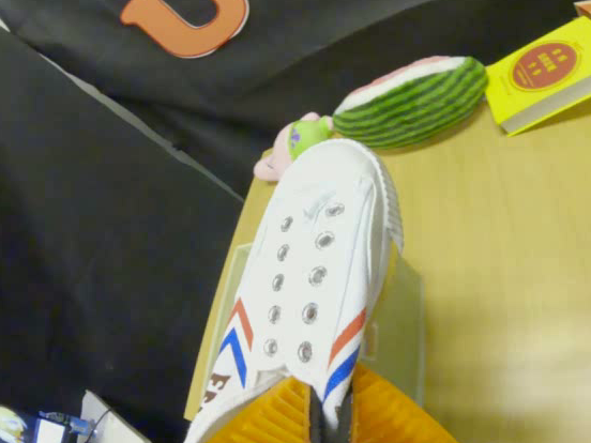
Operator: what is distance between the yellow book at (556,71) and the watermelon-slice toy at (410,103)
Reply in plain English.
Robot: Going straight from the yellow book at (556,71) to the watermelon-slice toy at (410,103) covers 10.2 inches.
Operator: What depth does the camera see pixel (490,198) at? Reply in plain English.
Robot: The distance between the camera and pixel (490,198) comes out to 17.4 inches.
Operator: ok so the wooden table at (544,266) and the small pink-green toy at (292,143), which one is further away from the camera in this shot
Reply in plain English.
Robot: Checking the wooden table at (544,266) against the small pink-green toy at (292,143), the farther from the camera turns out to be the small pink-green toy.
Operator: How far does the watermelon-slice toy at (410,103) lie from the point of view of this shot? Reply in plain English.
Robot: From where the picture was taken, the watermelon-slice toy at (410,103) is about 19.6 inches away.
